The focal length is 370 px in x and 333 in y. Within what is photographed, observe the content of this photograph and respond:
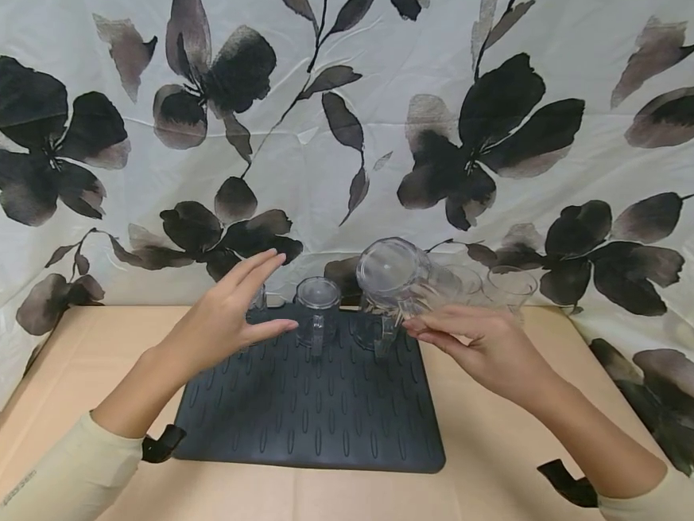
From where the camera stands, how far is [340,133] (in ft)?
1.662

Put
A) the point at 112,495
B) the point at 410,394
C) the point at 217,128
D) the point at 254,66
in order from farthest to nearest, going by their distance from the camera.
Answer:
the point at 410,394 → the point at 217,128 → the point at 254,66 → the point at 112,495

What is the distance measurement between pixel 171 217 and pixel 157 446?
34.6 centimetres

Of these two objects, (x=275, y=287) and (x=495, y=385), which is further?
(x=275, y=287)

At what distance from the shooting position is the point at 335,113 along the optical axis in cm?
48.5

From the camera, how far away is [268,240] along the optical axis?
62.8cm

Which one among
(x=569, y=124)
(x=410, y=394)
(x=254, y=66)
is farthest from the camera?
(x=410, y=394)

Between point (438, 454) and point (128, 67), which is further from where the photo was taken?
point (438, 454)

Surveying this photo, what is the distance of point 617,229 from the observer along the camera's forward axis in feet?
2.177

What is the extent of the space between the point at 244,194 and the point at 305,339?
310 mm

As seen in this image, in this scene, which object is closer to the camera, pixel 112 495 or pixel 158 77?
pixel 112 495

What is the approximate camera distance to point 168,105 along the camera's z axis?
427 millimetres

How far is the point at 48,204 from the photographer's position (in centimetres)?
49.8

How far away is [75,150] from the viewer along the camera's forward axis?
0.493 meters

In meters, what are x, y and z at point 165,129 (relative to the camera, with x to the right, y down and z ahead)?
(-0.230, -0.185, 0.446)

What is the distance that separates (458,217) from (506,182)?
84 millimetres

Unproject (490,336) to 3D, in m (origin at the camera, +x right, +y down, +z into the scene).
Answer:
(0.129, 0.078, 0.365)

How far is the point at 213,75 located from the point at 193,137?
8.5 cm

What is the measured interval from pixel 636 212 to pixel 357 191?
1.381ft

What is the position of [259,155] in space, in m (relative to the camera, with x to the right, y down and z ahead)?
(-0.120, -0.158, 0.498)

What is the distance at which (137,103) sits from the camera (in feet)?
1.477

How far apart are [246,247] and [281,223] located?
87 millimetres

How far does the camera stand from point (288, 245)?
0.638m
